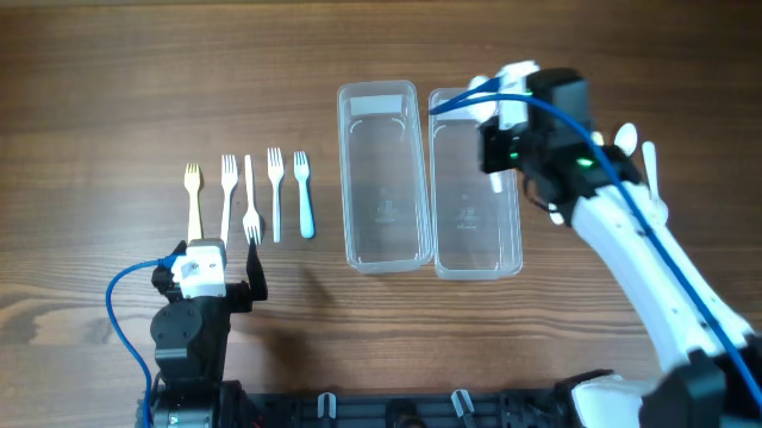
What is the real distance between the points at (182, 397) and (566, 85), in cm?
54.3
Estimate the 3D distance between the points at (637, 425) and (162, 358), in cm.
48.9
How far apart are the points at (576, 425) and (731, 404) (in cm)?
27.7
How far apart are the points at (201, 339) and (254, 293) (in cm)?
15.2
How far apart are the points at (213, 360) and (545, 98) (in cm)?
48.8
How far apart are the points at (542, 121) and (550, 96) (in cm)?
3.4
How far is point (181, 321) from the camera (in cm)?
59.7
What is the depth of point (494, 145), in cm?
70.2
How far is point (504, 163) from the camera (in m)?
0.71
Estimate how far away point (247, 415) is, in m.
0.71
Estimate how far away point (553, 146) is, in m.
0.58
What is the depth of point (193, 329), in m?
0.59
